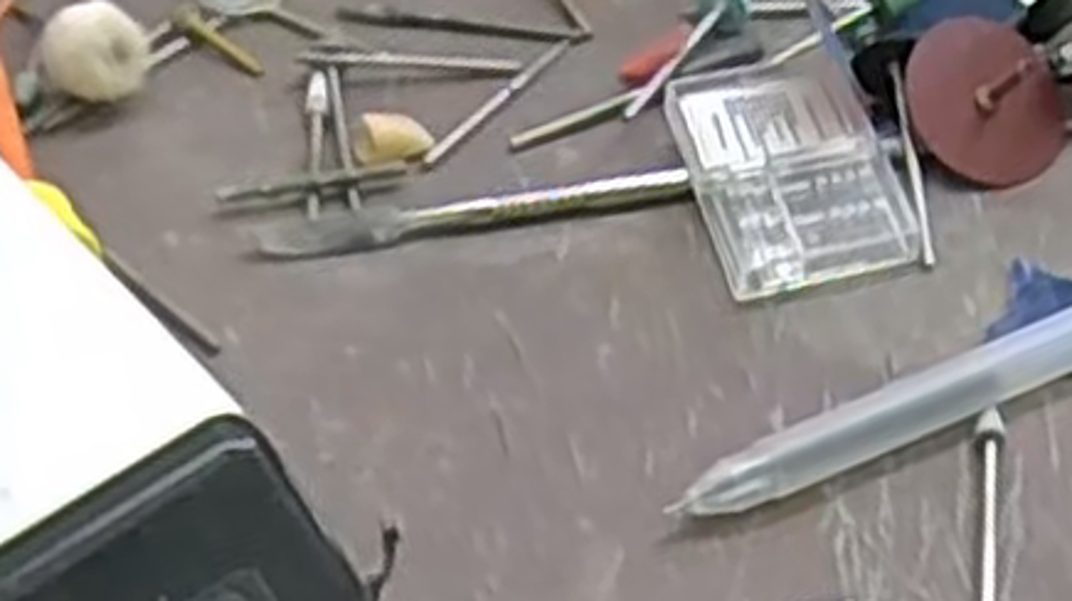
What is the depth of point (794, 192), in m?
0.299
